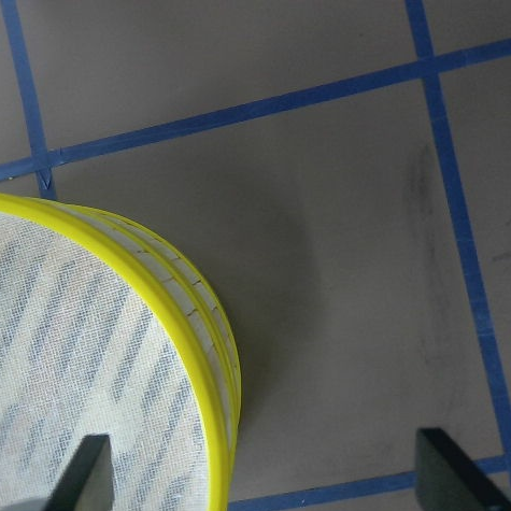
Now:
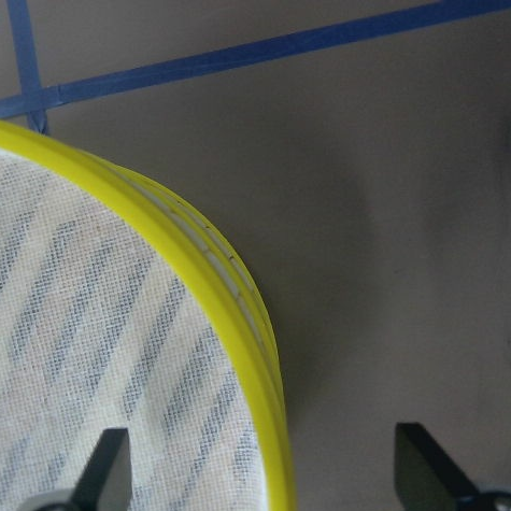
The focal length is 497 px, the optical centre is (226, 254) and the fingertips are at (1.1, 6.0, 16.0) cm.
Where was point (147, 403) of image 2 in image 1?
[130, 391]
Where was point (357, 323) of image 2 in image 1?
[302, 330]
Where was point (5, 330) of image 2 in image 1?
[26, 341]
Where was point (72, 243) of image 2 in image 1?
[73, 276]
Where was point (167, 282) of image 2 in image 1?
[141, 302]
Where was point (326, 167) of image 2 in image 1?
[272, 207]
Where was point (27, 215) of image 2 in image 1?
[40, 257]
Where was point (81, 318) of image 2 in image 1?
[80, 330]
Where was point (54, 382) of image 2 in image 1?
[62, 377]
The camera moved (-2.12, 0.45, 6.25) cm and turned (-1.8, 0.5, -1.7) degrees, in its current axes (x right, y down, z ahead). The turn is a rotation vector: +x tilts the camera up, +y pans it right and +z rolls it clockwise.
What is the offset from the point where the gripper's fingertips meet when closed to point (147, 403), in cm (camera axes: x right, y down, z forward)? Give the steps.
Match in image 1: (130, 391)
Lens distortion: small
With the camera's turn undone = (130, 391) rotated by (1.8, -0.5, 1.7) degrees = (123, 372)
Disparity in y = 372 - 403 = -31 px
Pixels from centre = 372 - 254 = 118 px
Depth = (focal length * move down - pixels from centre * move ahead) / disparity = (497 * 0.45 - 118 * 6.25) / (-31) = (223.65 - 737.5) / (-31) = -513.85 / (-31) = 16.6 cm
Right of the camera = (x - centre x) * depth / focal length = (147 - 226) * 16.6 / 497 = -2.6 cm
Down from the camera = (y - centre y) * depth / focal length = (403 - 254) * 16.6 / 497 = 5.0 cm
Offset = (right, down, depth) - fingertips = (-2.6, 5.0, 16.6) - (1.1, 6.0, 16.0) = (-3.7, -1.0, 0.6) cm
Would the fingertips close on that exact spot? maybe
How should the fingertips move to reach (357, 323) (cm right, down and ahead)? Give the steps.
Match in image 1: (302, 330)
Lens distortion: small
With the camera's turn undone = (302, 330) rotated by (1.8, -0.5, 1.7) degrees = (295, 316)
Disparity in x = 295 - 357 = -62 px
Pixels from centre = 295 - 226 = 69 px
Depth = (focal length * move right - pixels from centre * move ahead) / disparity = (497 * (-2.12) - 69 * 6.25) / (-62) = (-1053.64 - 431.25) / (-62) = -1484.89 / (-62) = 23.9 cm
Right of the camera = (x - centre x) * depth / focal length = (357 - 226) * 23.9 / 497 = 6.3 cm
Down from the camera = (y - centre y) * depth / focal length = (323 - 254) * 23.9 / 497 = 3.3 cm
Offset = (right, down, depth) - fingertips = (6.3, 3.3, 23.9) - (1.1, 6.0, 16.0) = (5.2, -2.7, 7.9) cm
Would the fingertips close on that exact spot? no
